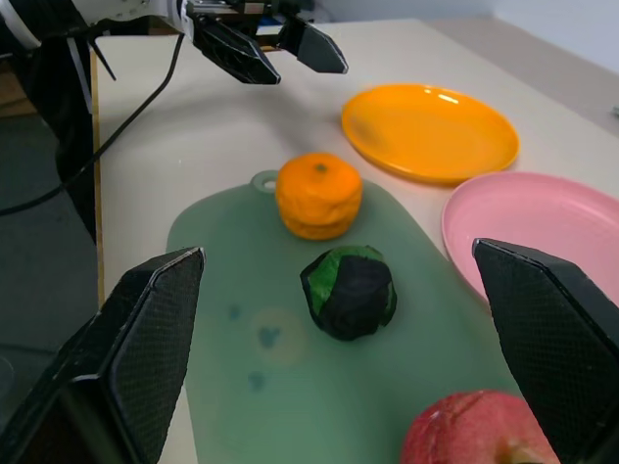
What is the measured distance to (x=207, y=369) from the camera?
23.7 cm

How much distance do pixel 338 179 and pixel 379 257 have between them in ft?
0.255

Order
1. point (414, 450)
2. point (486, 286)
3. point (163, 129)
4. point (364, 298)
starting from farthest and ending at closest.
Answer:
point (163, 129)
point (364, 298)
point (414, 450)
point (486, 286)

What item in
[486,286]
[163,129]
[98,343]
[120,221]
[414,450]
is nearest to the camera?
[98,343]

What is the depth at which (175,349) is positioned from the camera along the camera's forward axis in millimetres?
78

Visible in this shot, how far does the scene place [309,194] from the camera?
0.907 ft

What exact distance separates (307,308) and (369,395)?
7.0 centimetres

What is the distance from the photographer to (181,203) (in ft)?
1.111

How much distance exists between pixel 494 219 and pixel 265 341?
227 millimetres

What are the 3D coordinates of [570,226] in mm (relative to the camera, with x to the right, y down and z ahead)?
(231, -5, 343)

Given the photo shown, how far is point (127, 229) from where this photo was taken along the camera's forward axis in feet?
1.029

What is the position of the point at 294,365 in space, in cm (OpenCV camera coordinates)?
(-0.9, 8.3, 24.2)

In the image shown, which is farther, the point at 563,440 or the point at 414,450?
the point at 414,450

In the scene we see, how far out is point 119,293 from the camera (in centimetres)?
6.9

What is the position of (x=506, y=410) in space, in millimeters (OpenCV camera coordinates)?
(85, 77, 167)

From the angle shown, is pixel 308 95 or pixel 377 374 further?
pixel 308 95

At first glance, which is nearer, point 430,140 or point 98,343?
point 98,343

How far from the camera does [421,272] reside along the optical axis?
11.79 inches

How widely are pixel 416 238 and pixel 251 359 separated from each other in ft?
0.553

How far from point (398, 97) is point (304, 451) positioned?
425mm

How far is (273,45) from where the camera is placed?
34.4 cm

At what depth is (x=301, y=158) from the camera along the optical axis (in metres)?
0.299

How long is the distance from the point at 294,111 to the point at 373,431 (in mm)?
363
